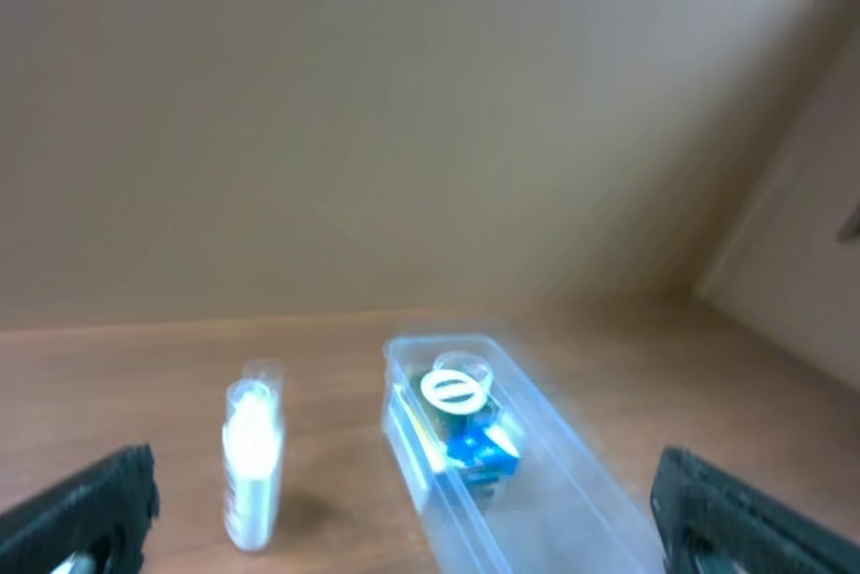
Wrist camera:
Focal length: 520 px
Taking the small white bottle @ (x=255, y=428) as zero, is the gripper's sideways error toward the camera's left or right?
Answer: Right.
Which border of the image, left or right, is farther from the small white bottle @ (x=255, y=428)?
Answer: Right.
